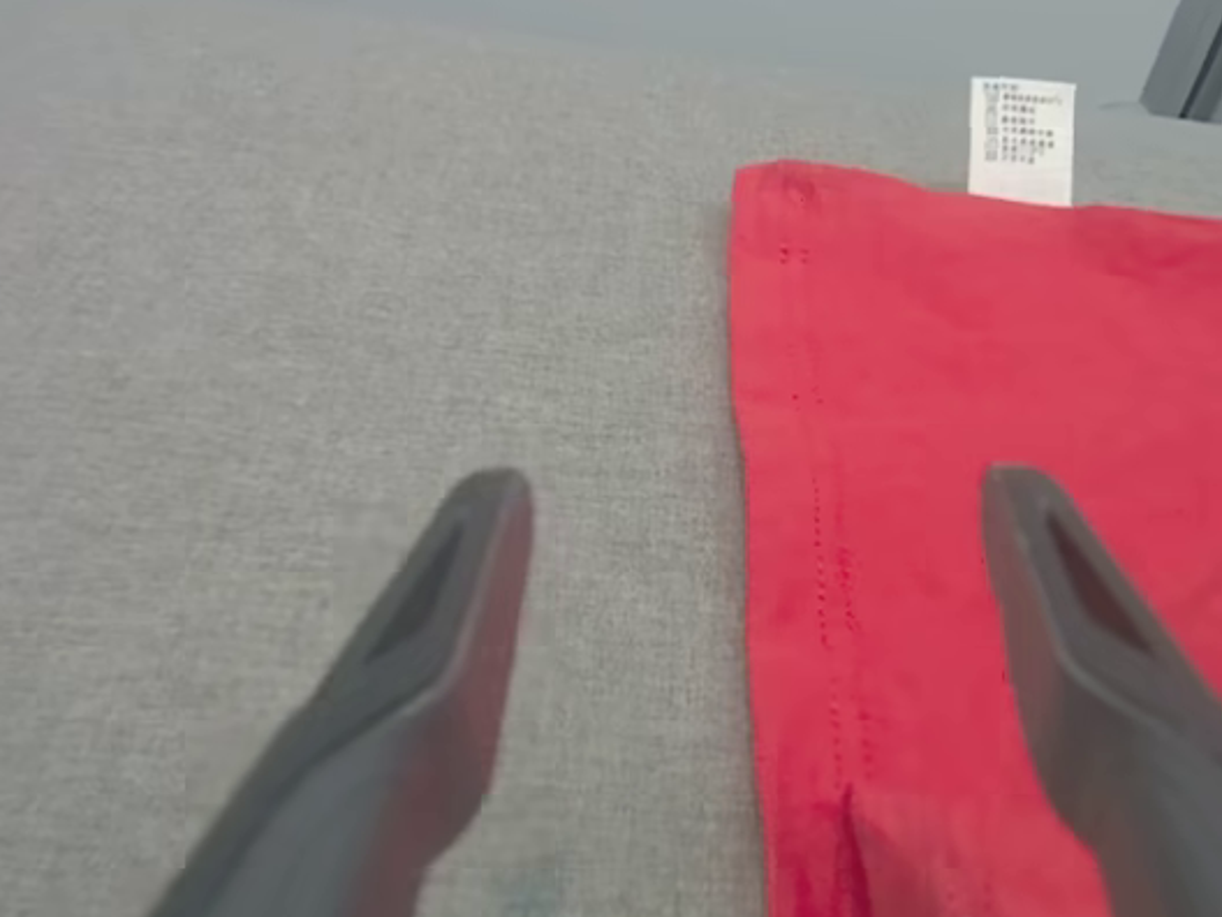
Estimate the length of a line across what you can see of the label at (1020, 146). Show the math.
Physical size ≈ 3.0 cm
Endpoints: (1018, 201), (1024, 80)
Size in the image = √((1024 - 1018)² + (201 - 80)²) = 121 px
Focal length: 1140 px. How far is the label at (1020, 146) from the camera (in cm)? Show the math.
Distance from the camera = focal length · physical size / size in the image = 1140 · 3.0 / 121 = 28.3 cm
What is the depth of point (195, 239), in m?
0.237
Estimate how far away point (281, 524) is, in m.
0.184
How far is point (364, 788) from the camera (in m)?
0.070
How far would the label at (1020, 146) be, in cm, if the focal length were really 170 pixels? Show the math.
Distance from the camera = focal length · physical size / size in the image = 170 · 3.0 / 121 = 4.2 cm
